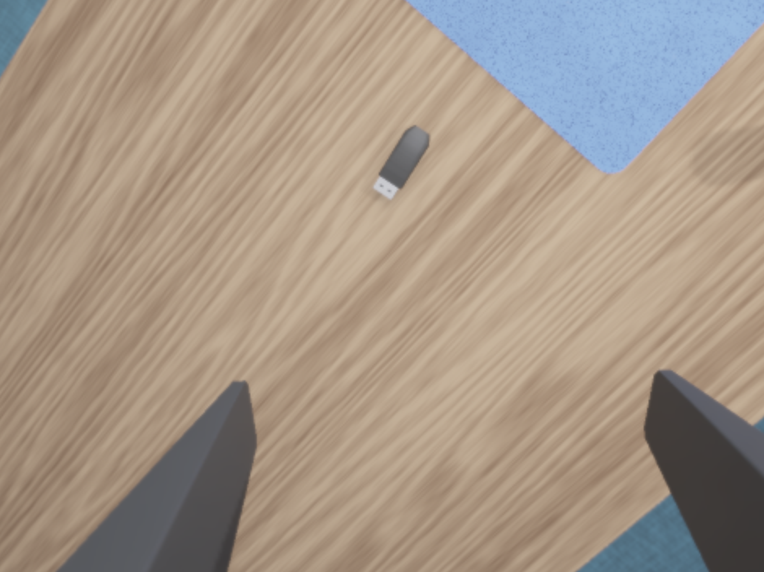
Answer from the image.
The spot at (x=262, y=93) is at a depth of 38.1cm.
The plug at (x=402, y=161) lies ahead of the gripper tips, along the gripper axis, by 26.9cm.
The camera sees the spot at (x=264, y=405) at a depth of 42.2cm.
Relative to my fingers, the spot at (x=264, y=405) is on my left.
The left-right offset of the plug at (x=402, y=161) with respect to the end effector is 0.4cm to the left.
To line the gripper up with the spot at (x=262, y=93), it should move 9.5cm to the left and 2.0cm up.
